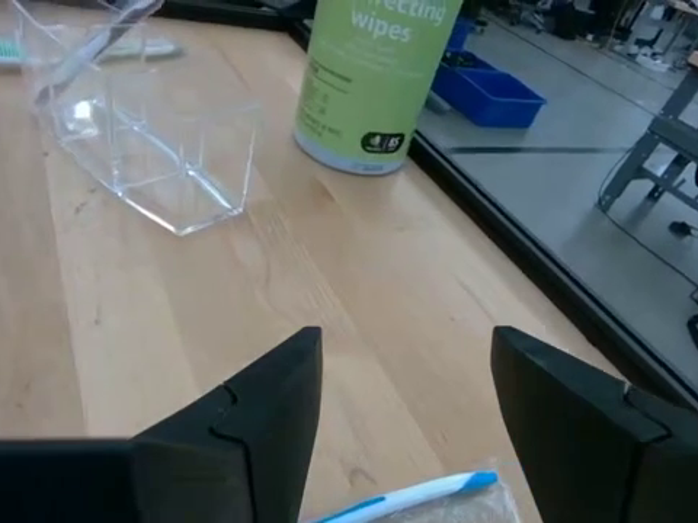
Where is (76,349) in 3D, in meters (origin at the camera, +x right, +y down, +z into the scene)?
(-0.125, 0.040, 0.217)

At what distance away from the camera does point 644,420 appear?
0.062 metres

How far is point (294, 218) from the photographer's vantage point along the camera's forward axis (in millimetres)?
334

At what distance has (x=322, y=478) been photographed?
20.0 cm

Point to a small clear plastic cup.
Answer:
(163, 157)

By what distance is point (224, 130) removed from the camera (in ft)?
1.327

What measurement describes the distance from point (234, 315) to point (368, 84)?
7.93 inches

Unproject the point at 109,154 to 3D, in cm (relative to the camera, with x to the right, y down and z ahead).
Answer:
(-16.8, -7.5, 33.3)

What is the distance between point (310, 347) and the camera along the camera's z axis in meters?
0.091

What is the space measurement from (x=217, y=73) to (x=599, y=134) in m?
3.835

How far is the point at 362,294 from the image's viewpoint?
0.294 meters

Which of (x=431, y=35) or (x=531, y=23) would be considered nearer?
(x=431, y=35)

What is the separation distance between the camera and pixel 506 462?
0.228 metres

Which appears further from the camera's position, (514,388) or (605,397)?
(514,388)

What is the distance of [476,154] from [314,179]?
2507 millimetres

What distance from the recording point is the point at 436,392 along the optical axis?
0.820 feet

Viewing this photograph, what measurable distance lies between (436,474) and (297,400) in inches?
6.40

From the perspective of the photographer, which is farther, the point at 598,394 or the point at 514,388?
the point at 514,388
